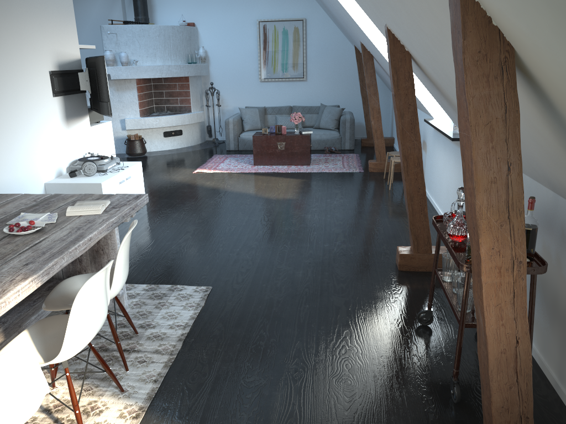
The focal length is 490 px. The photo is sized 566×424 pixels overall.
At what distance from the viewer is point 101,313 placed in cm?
226

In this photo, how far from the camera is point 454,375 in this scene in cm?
241

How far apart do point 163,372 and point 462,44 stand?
2.22 m

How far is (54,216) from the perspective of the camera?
290cm

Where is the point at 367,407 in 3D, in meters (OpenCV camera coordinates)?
(0.42, 0.96, 2.41)

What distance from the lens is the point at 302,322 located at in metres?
3.20

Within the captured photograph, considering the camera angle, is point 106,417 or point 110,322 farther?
point 110,322

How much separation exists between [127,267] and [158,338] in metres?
0.56

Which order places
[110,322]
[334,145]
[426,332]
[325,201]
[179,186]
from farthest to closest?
[334,145] > [179,186] > [325,201] > [426,332] > [110,322]

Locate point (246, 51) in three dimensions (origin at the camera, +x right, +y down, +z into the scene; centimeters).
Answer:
(-74, -329, 1000)

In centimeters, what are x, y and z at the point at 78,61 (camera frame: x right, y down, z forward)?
(-234, -172, 560)

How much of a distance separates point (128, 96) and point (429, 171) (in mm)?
5900

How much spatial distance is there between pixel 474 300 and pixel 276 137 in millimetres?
6198

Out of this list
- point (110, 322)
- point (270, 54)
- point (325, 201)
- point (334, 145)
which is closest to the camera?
point (110, 322)

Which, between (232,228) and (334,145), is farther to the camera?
(334,145)

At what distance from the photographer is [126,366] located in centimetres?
273

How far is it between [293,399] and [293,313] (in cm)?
87

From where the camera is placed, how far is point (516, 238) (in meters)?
1.62

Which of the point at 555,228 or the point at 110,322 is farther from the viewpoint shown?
the point at 110,322

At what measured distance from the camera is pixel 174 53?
9.36 meters

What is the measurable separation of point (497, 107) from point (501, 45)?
0.18 m

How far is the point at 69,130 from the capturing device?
5.42 metres

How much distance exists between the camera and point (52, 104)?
5092 mm
